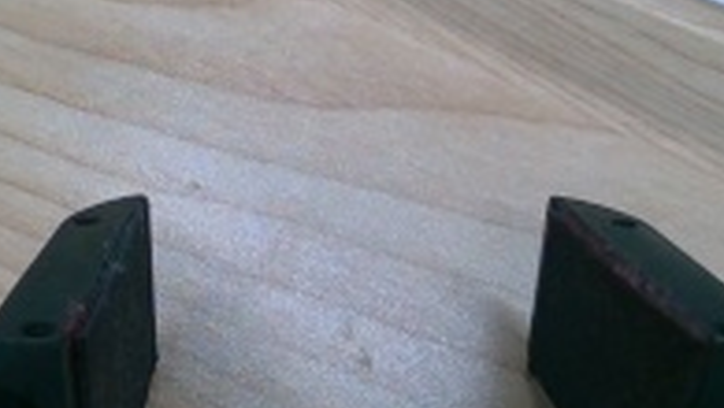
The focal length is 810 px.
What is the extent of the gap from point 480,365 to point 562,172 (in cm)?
3.8

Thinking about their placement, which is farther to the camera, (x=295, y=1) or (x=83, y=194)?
(x=295, y=1)

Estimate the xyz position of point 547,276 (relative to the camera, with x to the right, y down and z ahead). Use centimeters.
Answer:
(2.2, 0.9, 9.8)

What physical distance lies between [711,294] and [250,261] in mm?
68

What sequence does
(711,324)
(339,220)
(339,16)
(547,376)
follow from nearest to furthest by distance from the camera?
(711,324) < (547,376) < (339,220) < (339,16)

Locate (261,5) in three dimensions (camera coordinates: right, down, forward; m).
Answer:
(-0.019, -0.037, 0.152)

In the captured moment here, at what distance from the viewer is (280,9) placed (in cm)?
15.2

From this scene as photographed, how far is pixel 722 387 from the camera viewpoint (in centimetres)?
7.1

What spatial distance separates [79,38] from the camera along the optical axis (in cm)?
14.4

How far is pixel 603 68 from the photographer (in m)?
0.151

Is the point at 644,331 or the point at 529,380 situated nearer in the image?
the point at 644,331

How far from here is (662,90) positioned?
0.149 metres

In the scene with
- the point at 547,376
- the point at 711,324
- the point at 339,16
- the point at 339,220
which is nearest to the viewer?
the point at 711,324

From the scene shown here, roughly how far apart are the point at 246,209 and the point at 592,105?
64mm

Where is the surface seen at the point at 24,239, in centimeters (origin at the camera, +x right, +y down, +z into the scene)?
(-5.3, 0.6, 12.2)

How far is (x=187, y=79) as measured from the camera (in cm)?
14.1

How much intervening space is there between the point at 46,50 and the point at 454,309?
8.5 cm

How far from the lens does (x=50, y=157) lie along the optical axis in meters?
0.130

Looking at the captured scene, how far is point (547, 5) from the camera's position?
0.517 ft

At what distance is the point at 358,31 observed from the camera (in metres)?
0.150

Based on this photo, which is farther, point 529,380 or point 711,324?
point 529,380

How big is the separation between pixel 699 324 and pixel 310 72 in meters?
0.088

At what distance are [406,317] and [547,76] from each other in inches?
2.15
